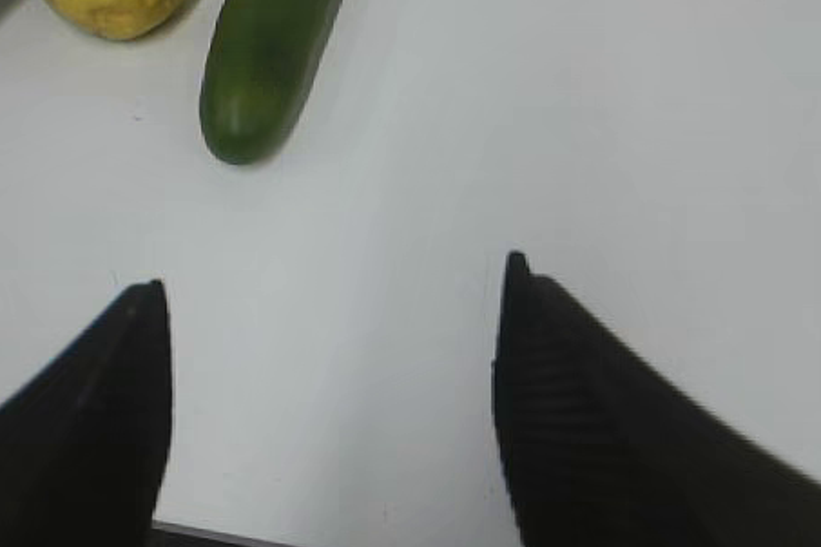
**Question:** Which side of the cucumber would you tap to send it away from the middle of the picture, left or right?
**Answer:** right

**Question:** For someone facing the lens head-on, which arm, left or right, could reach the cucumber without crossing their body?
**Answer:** right

